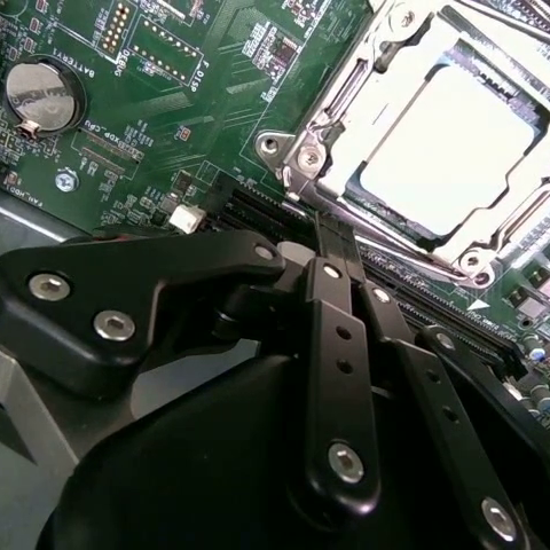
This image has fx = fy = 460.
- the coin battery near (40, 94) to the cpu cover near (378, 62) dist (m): 0.10
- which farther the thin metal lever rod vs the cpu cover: thin metal lever rod
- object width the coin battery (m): 0.02
